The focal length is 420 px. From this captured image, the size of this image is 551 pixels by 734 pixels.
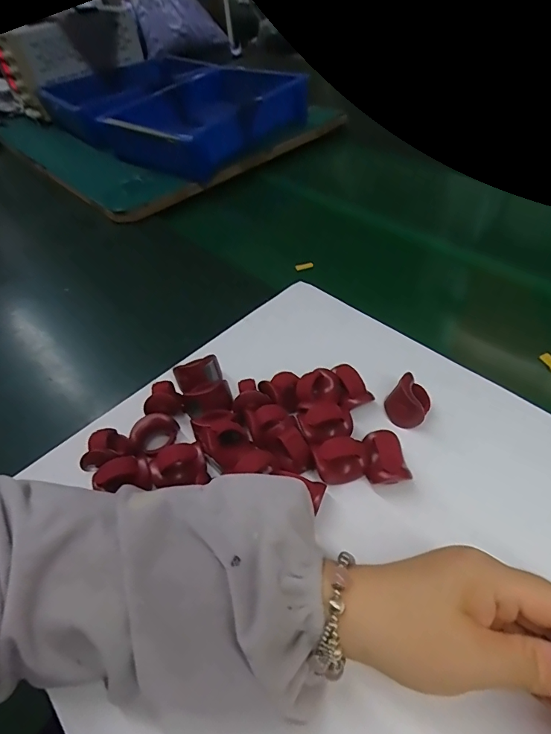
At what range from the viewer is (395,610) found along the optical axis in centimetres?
20.1

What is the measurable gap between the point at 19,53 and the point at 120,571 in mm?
892

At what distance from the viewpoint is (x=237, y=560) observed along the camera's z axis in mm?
210

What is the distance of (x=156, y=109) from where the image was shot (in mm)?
736

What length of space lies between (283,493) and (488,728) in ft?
0.516

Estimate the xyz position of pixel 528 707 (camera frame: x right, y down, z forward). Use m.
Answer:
(0.131, 0.176, 0.218)

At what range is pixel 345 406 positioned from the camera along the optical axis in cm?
33.5

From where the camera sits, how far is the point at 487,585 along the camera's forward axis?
19.7 centimetres

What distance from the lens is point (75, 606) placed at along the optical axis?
20.6 centimetres

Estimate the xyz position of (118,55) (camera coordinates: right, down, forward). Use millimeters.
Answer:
(-321, -638, 861)

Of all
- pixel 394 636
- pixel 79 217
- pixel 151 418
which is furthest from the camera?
pixel 79 217

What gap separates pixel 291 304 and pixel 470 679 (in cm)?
35.4

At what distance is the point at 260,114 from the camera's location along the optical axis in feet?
2.177

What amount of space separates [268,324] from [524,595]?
32.6 centimetres

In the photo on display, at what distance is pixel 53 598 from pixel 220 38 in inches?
59.23

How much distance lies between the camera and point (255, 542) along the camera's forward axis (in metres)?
0.217

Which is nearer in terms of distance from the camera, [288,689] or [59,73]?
[288,689]

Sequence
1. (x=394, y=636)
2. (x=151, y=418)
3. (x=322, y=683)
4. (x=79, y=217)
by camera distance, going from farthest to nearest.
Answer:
(x=79, y=217) → (x=151, y=418) → (x=322, y=683) → (x=394, y=636)

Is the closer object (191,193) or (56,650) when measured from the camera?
(56,650)

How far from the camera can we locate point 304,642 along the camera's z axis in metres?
0.203

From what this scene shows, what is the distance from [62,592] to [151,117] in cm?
73.7

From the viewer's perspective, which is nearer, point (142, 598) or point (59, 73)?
point (142, 598)

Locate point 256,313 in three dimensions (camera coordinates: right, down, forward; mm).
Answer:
(-20, -57, 441)
